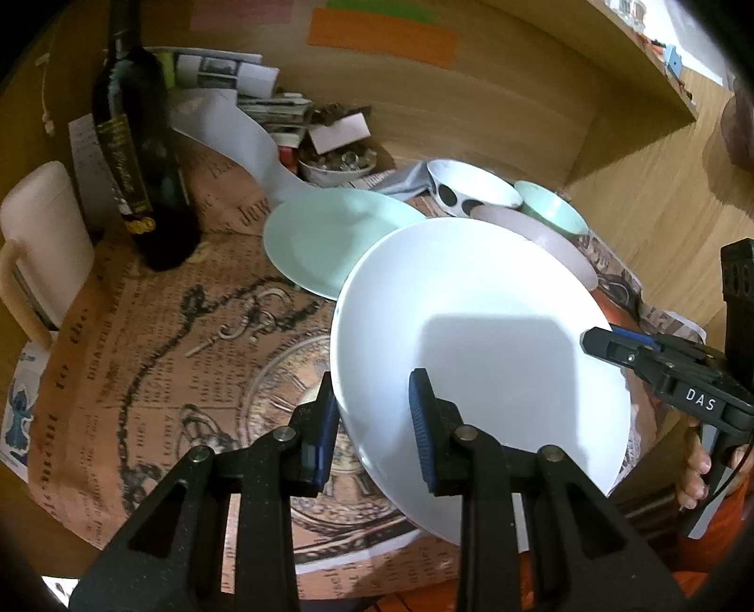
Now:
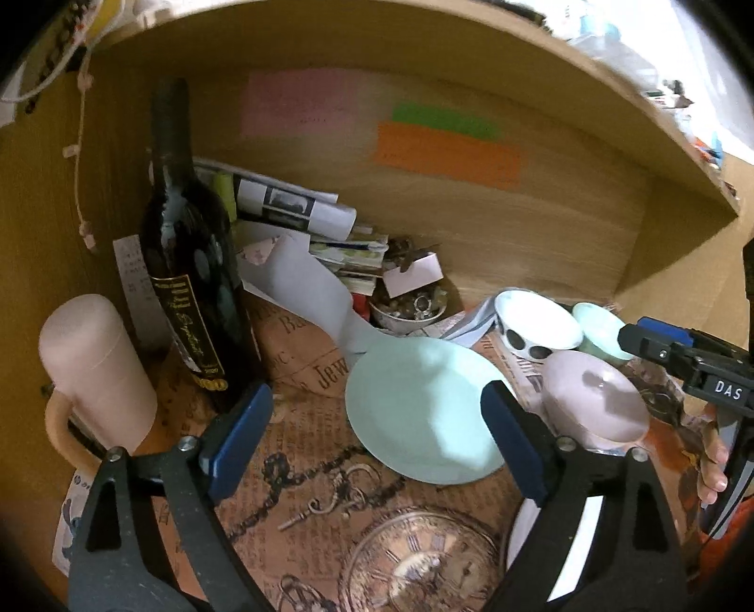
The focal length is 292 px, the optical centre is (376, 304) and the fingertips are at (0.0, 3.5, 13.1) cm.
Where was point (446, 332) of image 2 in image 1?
[374, 186]
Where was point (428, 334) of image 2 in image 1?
[355, 187]
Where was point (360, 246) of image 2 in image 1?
[287, 103]
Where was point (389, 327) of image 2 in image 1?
[317, 182]
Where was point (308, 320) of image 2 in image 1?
[233, 160]
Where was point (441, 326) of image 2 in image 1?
[369, 179]
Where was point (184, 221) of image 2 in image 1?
[128, 79]
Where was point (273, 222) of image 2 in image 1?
[206, 87]
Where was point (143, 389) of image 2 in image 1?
[81, 240]
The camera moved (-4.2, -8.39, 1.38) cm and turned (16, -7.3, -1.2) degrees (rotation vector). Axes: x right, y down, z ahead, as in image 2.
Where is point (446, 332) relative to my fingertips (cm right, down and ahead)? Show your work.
Match in image 1: (374, 186)
Lens distortion: too large to triangulate
Depth ~ 36.0 cm
Right of the camera ~ 8.8 cm
Down from the camera ~ 3.5 cm
From the fingertips = (right, down, depth) - fingertips = (8.8, 3.5, 36.0) - (0.0, 3.5, 13.1) = (8.8, 0.0, 22.9) cm
Between the fingers? no
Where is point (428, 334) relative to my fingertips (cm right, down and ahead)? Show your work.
Match in image 1: (355, 187)
Lens distortion: too large to triangulate
Depth ~ 35.6 cm
Right of the camera = (x - centre x) * depth / focal length = (428 - 376) * 35.6 / 292 = 6.3 cm
Down from the camera = (y - centre y) * depth / focal length = (334 - 304) * 35.6 / 292 = 3.7 cm
From the fingertips = (right, down, depth) - fingertips = (6.3, 3.7, 35.6) - (0.0, 3.5, 13.1) = (6.3, 0.2, 22.5) cm
Between the fingers? no
